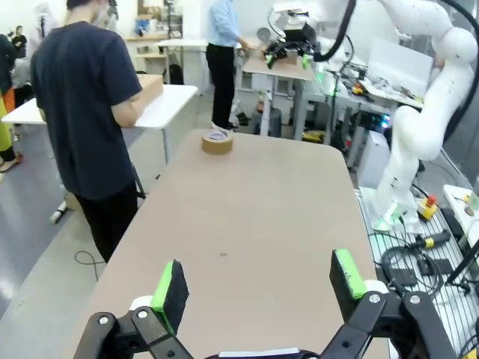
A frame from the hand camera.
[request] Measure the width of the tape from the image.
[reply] 4.1 inches
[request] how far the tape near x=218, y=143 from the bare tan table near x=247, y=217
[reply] 12.1 inches
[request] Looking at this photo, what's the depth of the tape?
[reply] 34.6 inches
